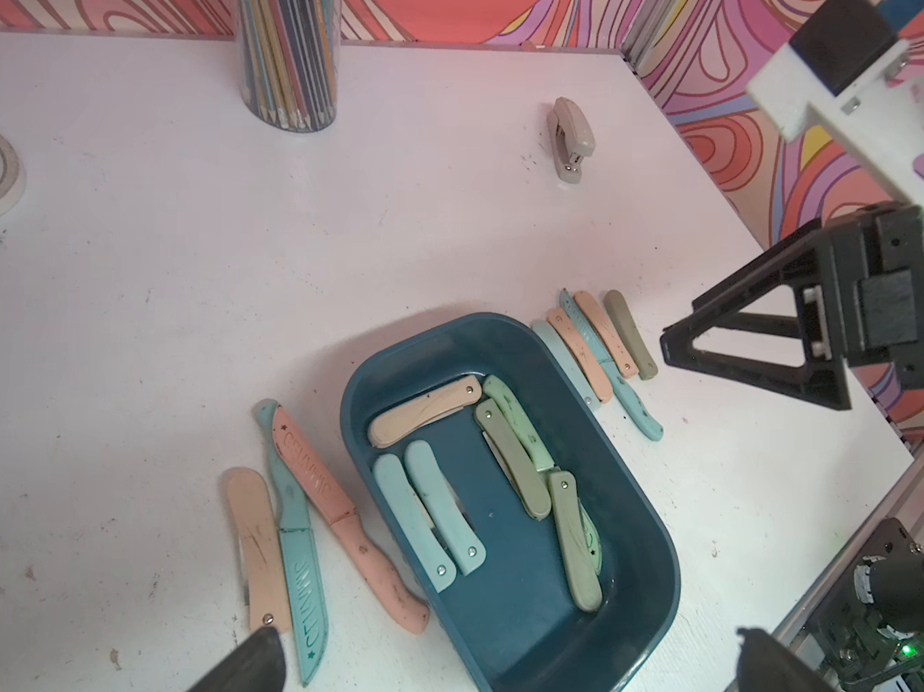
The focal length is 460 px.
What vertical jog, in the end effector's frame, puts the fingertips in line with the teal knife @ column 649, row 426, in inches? down by 5.1 inches
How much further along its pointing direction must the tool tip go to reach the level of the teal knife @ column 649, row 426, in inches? roughly 12.0 inches
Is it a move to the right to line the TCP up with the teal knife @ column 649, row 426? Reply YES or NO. YES
